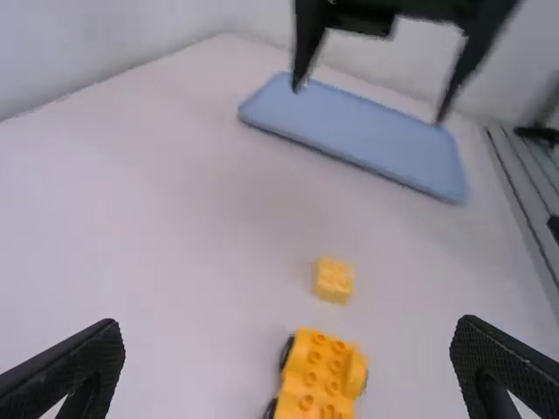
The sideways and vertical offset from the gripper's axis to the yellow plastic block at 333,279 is 0.042 m right and 0.121 m down.
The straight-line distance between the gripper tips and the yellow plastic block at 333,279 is 0.225 m.
